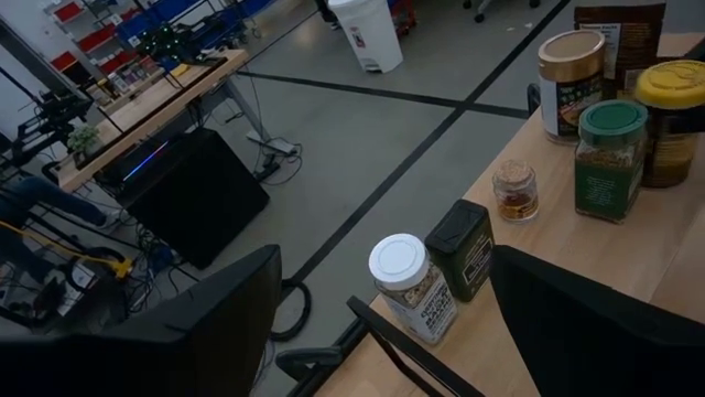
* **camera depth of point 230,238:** 2.1 m.
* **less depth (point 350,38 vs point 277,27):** Point 350,38.
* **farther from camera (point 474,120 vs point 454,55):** Point 454,55.
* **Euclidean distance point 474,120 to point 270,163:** 1.4 m.
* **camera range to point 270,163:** 2.6 m.
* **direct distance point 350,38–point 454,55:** 0.8 m.
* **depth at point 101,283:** 2.1 m.
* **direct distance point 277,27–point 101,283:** 4.3 m.
